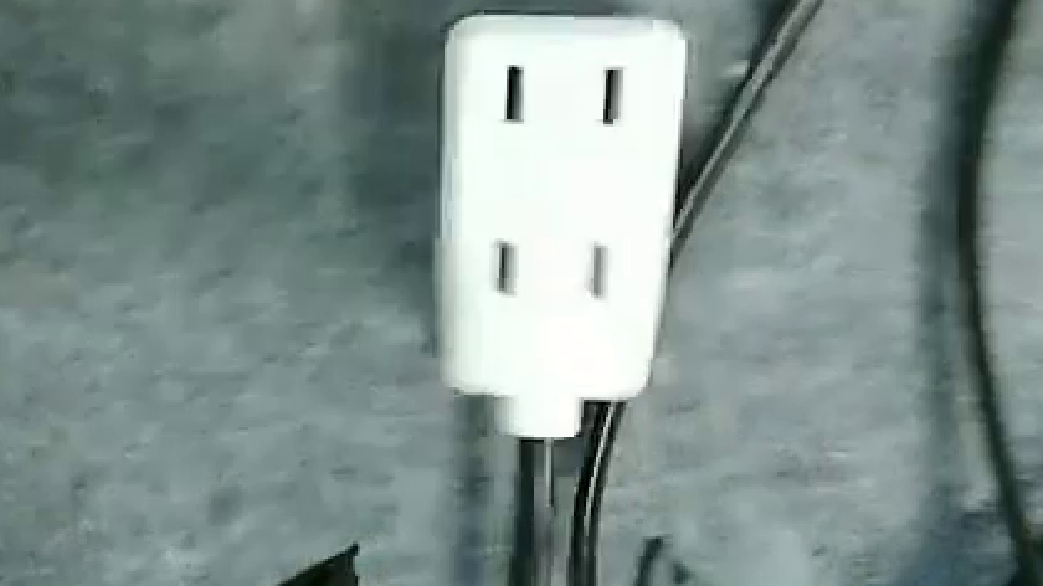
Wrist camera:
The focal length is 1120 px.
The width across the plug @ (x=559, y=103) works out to 1.2 inches.
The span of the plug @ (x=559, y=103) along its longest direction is 2.2 inches.
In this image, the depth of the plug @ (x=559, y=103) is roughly 5.6 inches.
